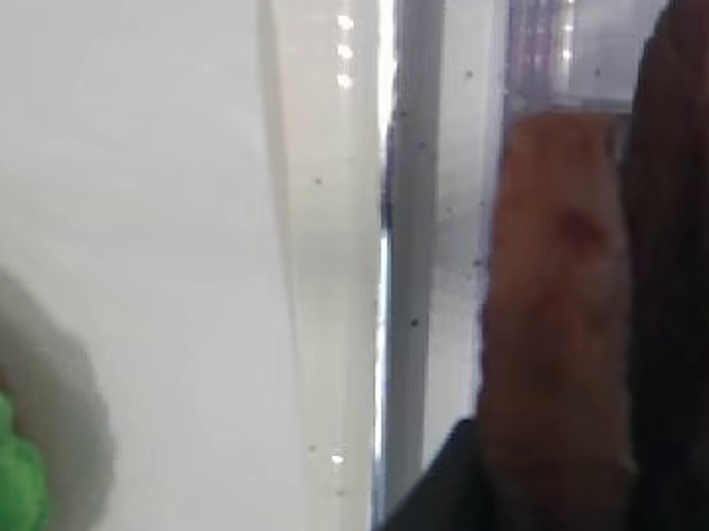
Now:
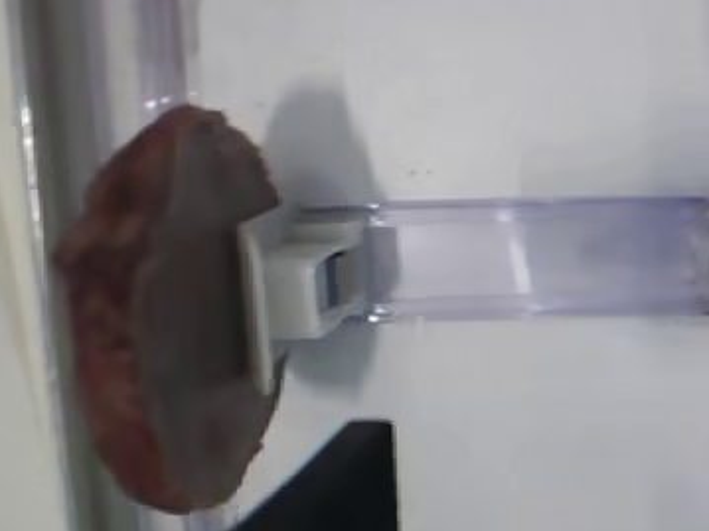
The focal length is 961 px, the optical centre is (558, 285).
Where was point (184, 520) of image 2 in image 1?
hidden
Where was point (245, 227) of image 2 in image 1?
out of view
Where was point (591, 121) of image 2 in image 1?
out of view
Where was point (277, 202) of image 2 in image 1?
out of view
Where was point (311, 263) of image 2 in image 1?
out of view
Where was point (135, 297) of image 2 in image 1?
out of view
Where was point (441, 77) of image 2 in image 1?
out of view
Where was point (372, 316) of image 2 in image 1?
out of view
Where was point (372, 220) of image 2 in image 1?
out of view
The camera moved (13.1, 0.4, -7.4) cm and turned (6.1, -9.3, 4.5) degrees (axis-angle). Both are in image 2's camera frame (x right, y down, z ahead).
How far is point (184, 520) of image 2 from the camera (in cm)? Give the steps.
Match in image 1: hidden, so can't triangulate
Estimated depth ≈ 29.5 cm
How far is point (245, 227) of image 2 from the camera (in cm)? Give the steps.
Match in image 1: out of view, so can't triangulate
Estimated depth ≈ 22.7 cm
